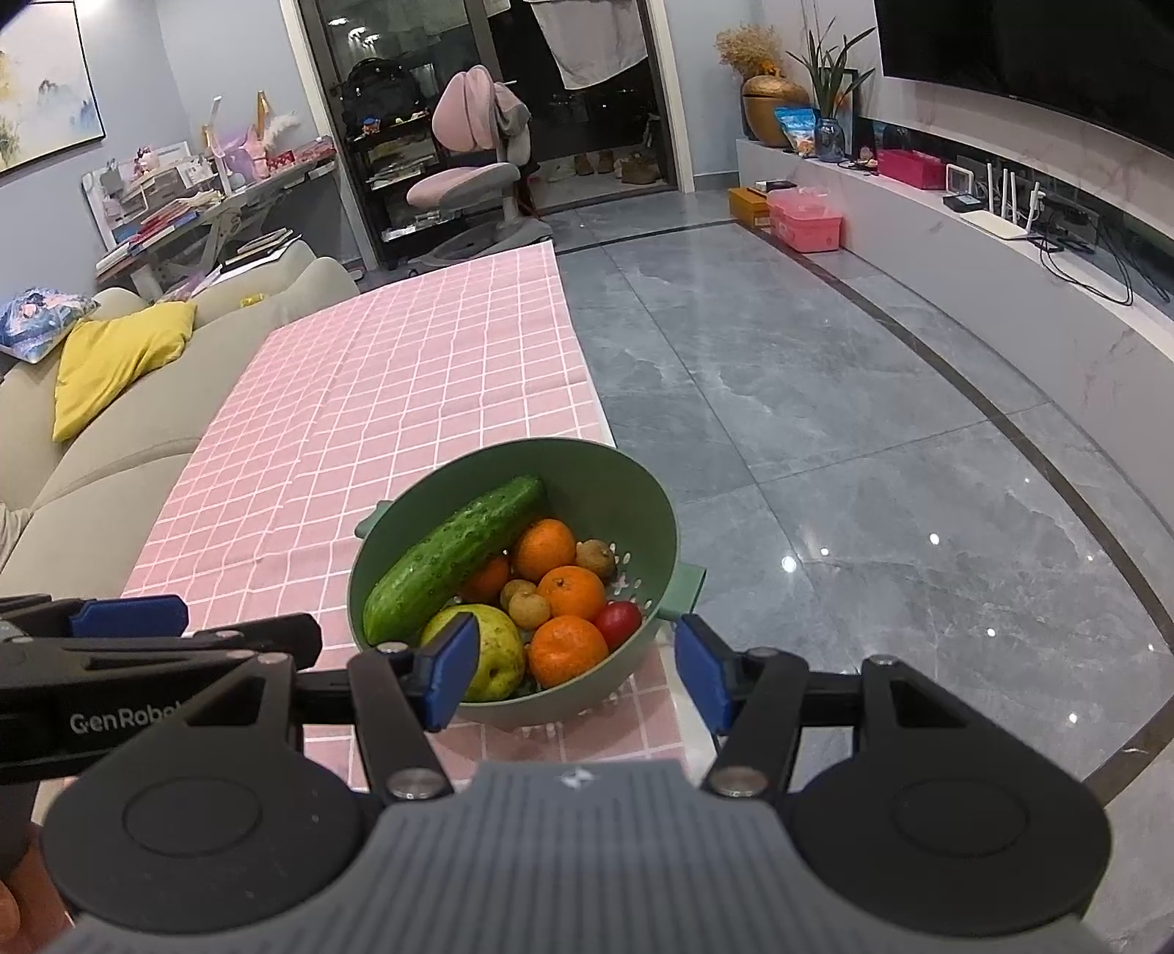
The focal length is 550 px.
range the cucumber at (430,574) to the small orange at (564,647): 87 mm
camera-to-yellow-green fruit at (503,654) distance: 294 mm
the cucumber at (430,574) width, estimated: 35 mm
